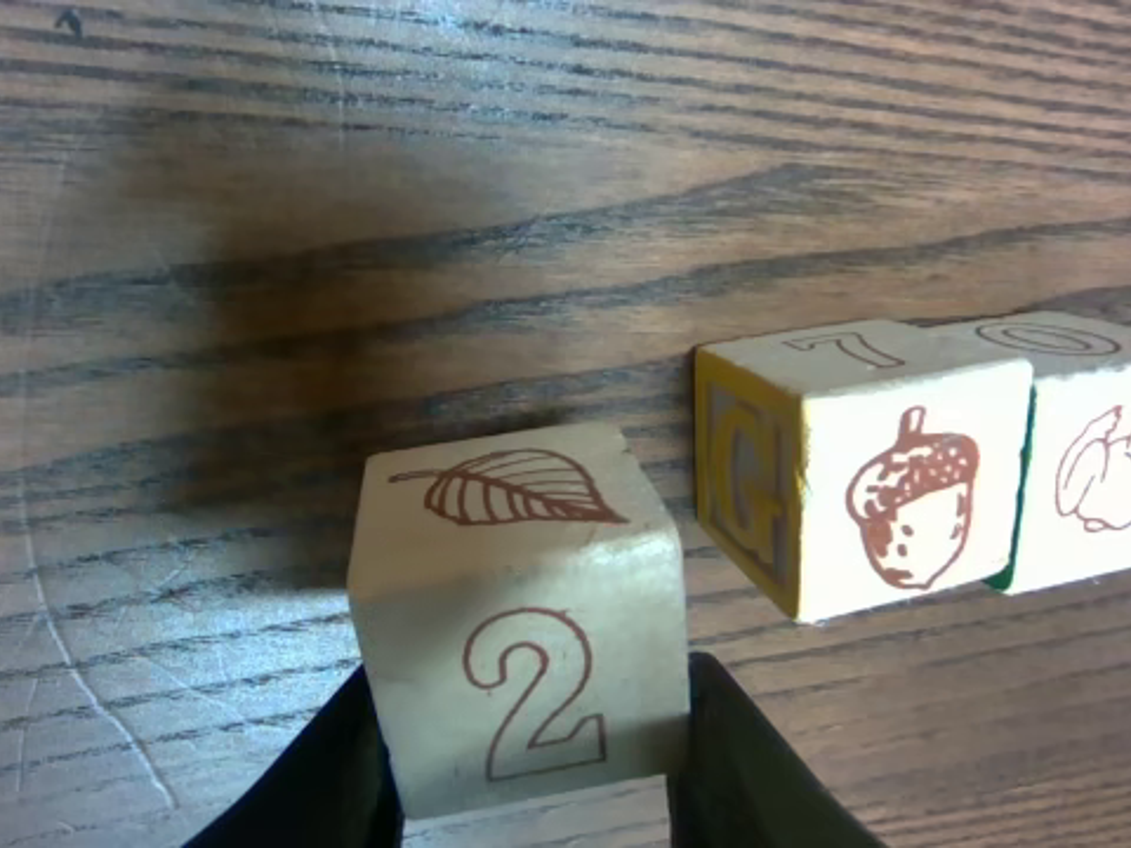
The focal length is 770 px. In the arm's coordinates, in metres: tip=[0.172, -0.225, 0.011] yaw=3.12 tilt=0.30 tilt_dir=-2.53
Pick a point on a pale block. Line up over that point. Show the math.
Pale block: pixel (519, 554)
Going straight down, the gripper lands at: (521, 696)
Gap right in the image ~ -0.005 m
Gap up in the image ~ 0.027 m
Image right, in the arm's axes = (cos(yaw), sin(yaw)) = (cos(3.12), sin(3.12)) = (-1.000, 0.022)
Image up, in the arm's axes = (-sin(yaw), cos(yaw)) = (-0.022, -1.000)
Move = gap right * image right + gap up * image up = -0.005 * (-1.000, 0.022) + 0.027 * (-0.022, -1.000) = (0.004, -0.027) m
Goal = tip + move = (0.172, -0.225) + (0.004, -0.027) = (0.176, -0.252) m
Length of the move = sqrt(0.004**2 + (-0.027)**2) = 0.027 m
Lined up to begin with (within 0.02 m)? 0.027 >= 0.02, so no
